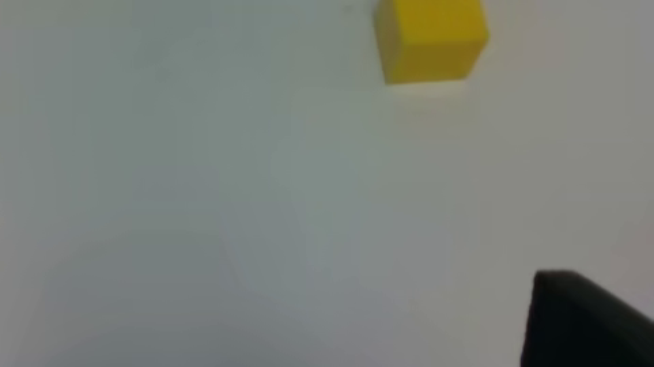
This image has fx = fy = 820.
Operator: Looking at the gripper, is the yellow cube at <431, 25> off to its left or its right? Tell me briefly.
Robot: Right for the yellow cube at <431, 25>.
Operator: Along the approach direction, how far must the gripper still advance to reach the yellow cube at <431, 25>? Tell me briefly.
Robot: About 23.5 cm, forward only.
